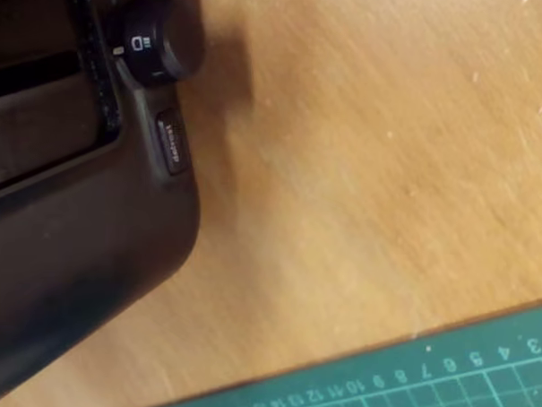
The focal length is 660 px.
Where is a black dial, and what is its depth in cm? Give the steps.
Pixel: (159, 45)
Edges: (116, 44), (203, 37)
Size in the image = √((203 − 116)² + (44 − 37)²) = 87 px
Actual size ≈ 3.9 cm
Depth = focal length × actual size ÷ size in the image = 660 × 3.9 ÷ 87 = 29.6 cm
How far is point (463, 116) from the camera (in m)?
0.298
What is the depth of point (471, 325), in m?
0.338
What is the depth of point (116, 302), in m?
0.305
